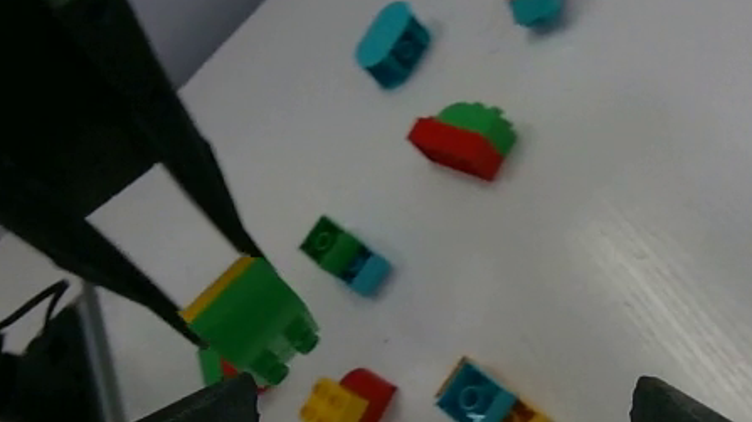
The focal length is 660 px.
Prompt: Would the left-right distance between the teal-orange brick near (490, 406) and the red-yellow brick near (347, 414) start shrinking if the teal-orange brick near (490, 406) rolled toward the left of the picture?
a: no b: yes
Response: b: yes

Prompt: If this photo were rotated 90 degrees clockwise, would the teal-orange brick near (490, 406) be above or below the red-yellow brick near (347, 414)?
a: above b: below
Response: b: below

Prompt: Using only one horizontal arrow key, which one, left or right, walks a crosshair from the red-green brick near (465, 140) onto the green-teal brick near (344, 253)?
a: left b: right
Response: a: left

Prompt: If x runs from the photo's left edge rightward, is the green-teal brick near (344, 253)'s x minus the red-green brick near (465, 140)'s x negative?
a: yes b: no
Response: a: yes

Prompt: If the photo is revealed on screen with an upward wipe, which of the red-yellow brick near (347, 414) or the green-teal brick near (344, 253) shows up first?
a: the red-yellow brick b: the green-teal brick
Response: a: the red-yellow brick

